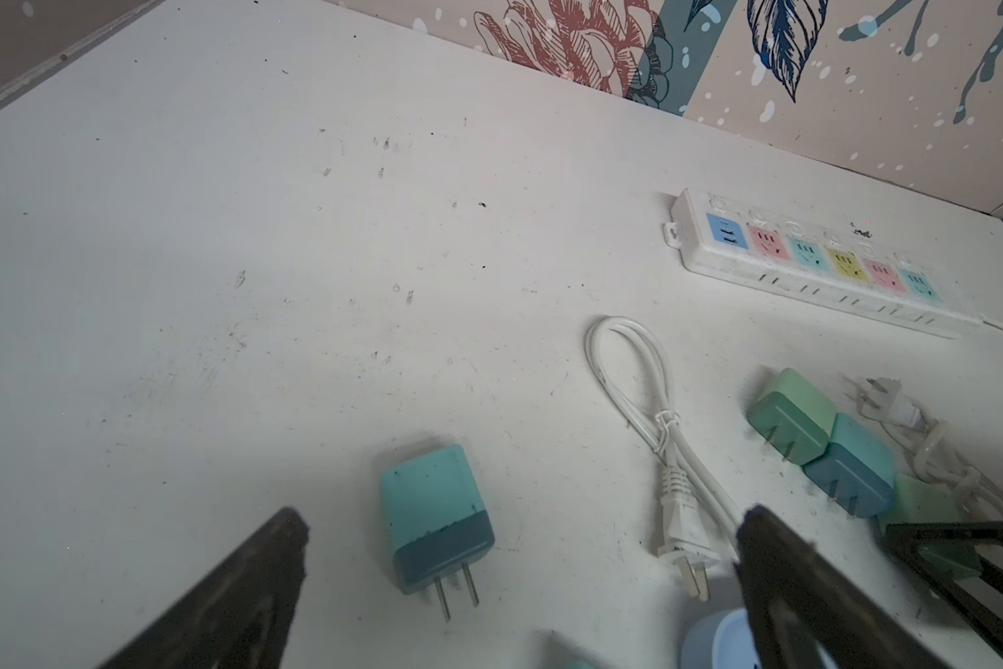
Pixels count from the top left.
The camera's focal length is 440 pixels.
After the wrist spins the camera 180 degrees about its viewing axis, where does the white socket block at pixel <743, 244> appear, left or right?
Left.
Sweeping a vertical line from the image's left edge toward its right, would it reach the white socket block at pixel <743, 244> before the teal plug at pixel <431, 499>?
No.
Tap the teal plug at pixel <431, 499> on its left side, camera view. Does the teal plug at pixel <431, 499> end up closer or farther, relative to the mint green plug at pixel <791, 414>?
Closer.
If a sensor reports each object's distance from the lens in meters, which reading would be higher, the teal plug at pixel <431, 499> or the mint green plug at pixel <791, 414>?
The mint green plug.
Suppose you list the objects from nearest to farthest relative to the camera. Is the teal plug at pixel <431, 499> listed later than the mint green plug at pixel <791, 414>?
No.
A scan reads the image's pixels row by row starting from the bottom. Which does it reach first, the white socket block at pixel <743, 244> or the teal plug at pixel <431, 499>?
The teal plug.
